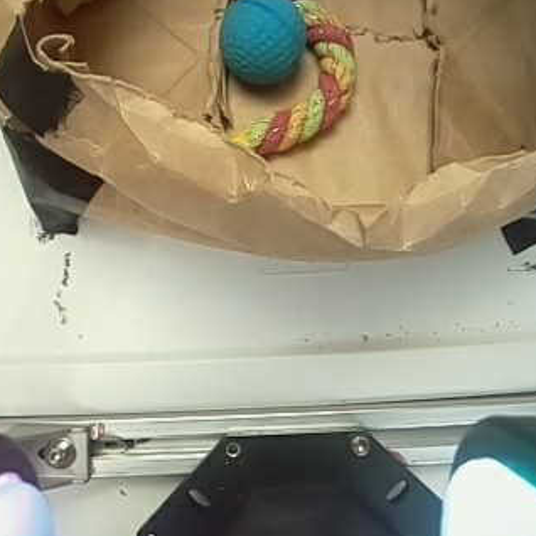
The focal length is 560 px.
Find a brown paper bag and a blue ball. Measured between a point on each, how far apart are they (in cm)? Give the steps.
Brown paper bag: pixel (508, 32), depth ≈ 27.9 cm
Blue ball: pixel (263, 32), depth ≈ 24.1 cm
Gap across the image ≈ 13.1 cm
Depth gap = 27.9 − 24.1 = 3.8 cm
Total distance = √(gap across the image² + depth gap²) = √(13.1² + 3.8²) = 13.6 cm
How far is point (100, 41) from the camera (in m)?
0.284
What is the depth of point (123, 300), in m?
0.278
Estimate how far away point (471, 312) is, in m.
0.270
